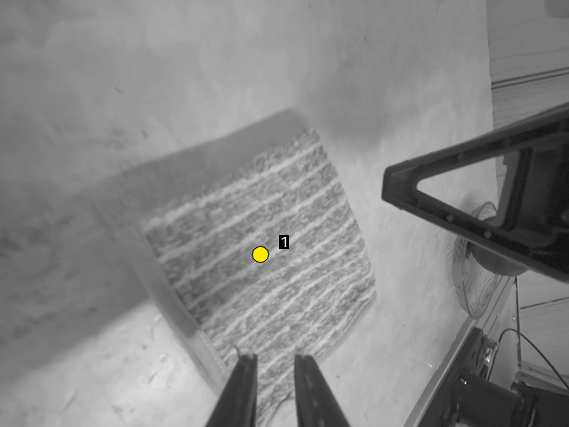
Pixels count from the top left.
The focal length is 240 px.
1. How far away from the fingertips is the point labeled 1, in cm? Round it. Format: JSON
{"answer_cm": 4}
